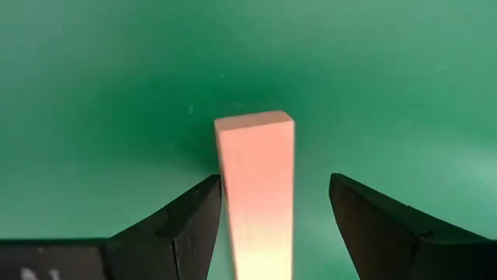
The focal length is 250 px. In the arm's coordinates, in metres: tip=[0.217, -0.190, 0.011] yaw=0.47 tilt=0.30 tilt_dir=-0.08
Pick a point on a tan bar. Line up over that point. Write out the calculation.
Tan bar: pixel (254, 135)
Going straight down, the gripper lands at: (273, 186)
Offset right in the picture ≈ -0.010 m
Offset up in the picture ≈ 0.029 m
Picture right, in the arm's axes = (cos(yaw), sin(yaw)) = (cos(0.47), sin(0.47)) = (0.892, 0.453)
Picture up, in the arm's axes = (-sin(yaw), cos(yaw)) = (-0.453, 0.892)
Move = offset right × picture right + offset up × picture up = -0.010 × (0.892, 0.453) + 0.029 × (-0.453, 0.892) = (-0.022, 0.021) m
Goal = tip + move = (0.217, -0.190) + (-0.022, 0.021) = (0.195, -0.169) m
Distance to move = √((-0.022)² + 0.021²) = 0.030 m
Lined up already (within 0.02 m)? 0.030 ≥ 0.02, so no
